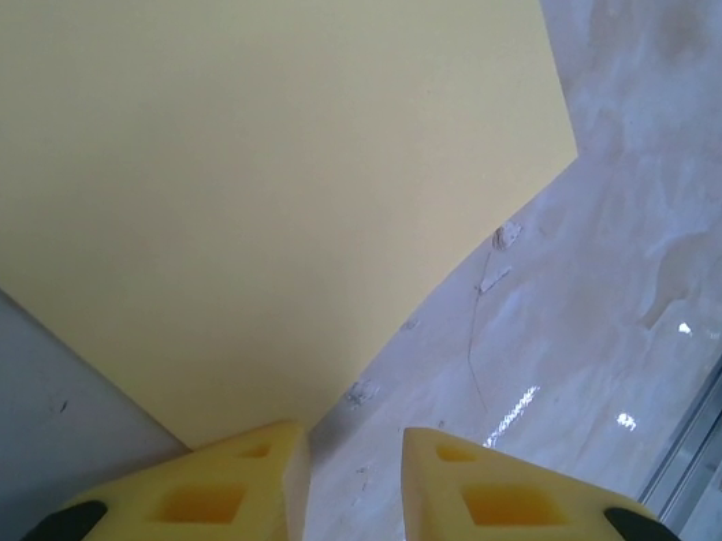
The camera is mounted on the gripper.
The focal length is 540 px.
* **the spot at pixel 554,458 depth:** 15.9 centimeters.
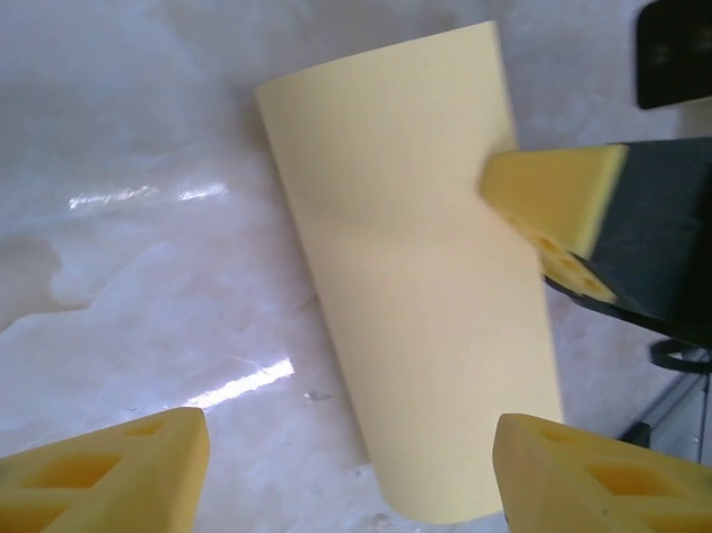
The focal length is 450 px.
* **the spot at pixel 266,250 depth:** 17.8 centimeters.
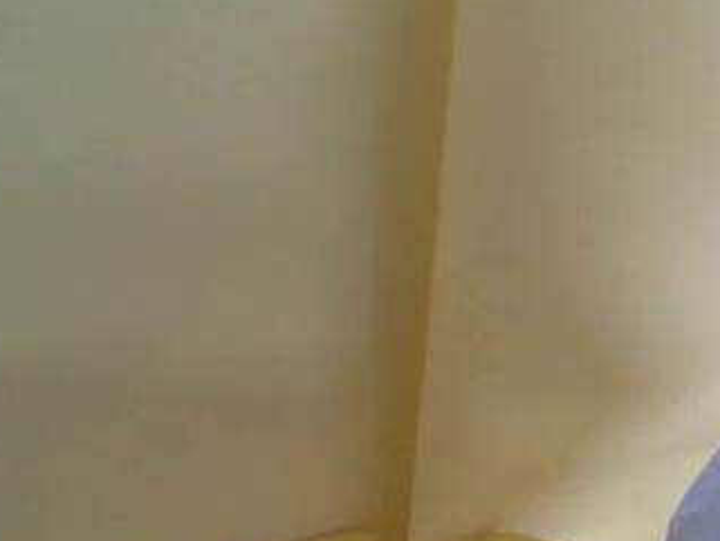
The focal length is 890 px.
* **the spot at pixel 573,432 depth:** 10.2 centimeters.
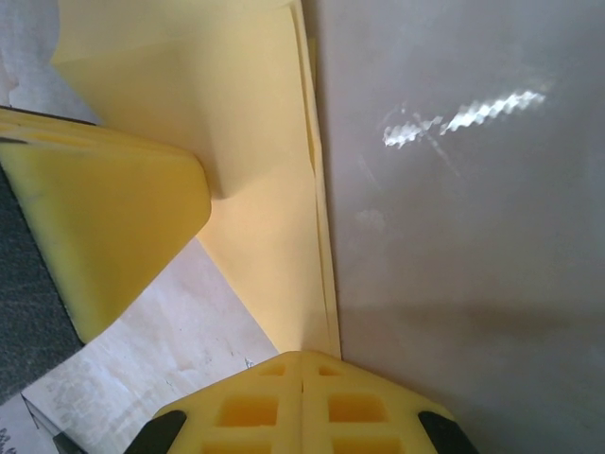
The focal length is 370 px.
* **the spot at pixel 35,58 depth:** 13.6 centimeters.
